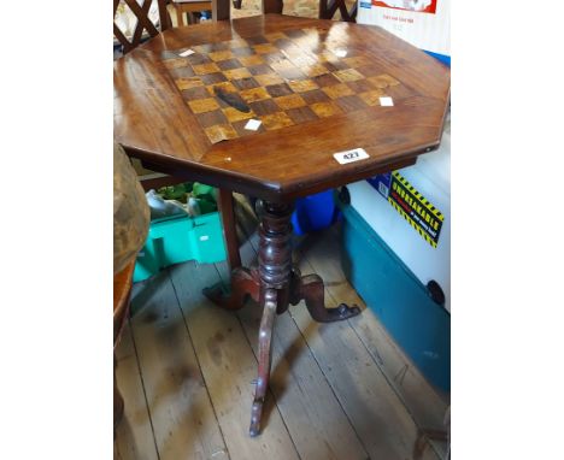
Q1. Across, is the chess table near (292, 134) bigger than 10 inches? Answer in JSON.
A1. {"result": true}

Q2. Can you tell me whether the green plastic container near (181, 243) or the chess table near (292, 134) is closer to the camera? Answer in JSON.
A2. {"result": "chess table"}

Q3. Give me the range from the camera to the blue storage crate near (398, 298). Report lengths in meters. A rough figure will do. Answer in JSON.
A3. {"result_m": 1.37}

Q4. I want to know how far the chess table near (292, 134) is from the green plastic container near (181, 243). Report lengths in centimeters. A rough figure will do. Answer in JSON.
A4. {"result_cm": 66}

